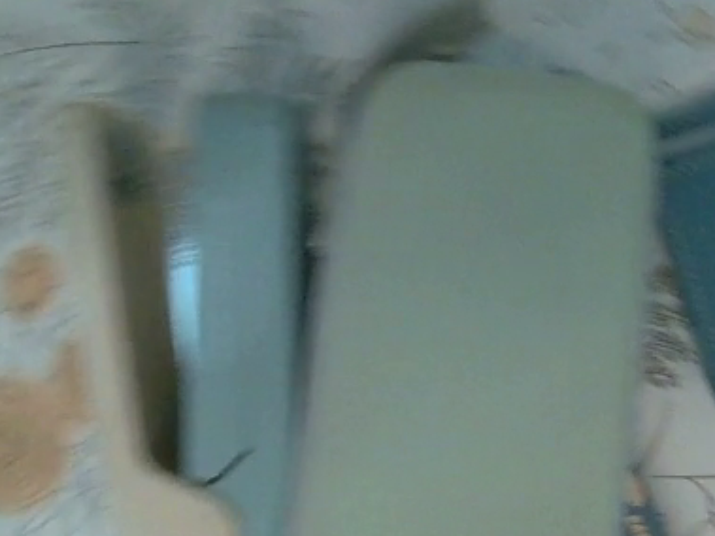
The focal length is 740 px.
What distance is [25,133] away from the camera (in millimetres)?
256

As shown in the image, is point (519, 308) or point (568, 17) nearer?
point (519, 308)

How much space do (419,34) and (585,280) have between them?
0.100m

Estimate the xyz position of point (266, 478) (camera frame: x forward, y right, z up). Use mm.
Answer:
(191, -24, -55)

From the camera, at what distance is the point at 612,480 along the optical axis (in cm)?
15.4

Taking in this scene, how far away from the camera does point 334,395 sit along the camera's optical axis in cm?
17.0

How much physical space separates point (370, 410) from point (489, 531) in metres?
0.037

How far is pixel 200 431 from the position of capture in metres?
0.195

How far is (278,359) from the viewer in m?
0.194

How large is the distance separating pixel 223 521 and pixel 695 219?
0.484 feet

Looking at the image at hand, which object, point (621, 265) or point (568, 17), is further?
point (568, 17)

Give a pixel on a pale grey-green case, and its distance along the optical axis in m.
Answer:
(466,418), 0.159 m

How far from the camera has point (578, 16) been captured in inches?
8.38

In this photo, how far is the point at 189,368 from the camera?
198 mm

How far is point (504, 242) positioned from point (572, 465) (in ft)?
0.169

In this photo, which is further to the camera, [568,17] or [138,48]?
[138,48]

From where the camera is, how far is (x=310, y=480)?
0.555 ft

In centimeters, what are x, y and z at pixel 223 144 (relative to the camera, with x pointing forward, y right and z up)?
(20.1, -3.5, 3.2)
